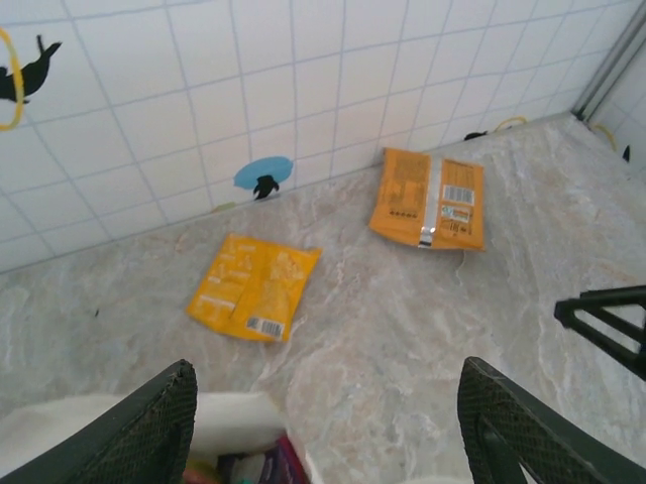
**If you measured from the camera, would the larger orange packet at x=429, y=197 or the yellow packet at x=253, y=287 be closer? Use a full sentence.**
The larger orange packet at x=429, y=197 and the yellow packet at x=253, y=287 differ in depth, and the closer of them is the yellow packet.

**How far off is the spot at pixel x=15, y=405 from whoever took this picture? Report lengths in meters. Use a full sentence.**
The estimated depth of the spot at pixel x=15, y=405 from the camera is 0.422 m.

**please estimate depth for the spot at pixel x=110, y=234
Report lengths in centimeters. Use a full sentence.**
The spot at pixel x=110, y=234 appears at a camera distance of 55.5 cm.

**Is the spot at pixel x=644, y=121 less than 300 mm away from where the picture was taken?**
No.

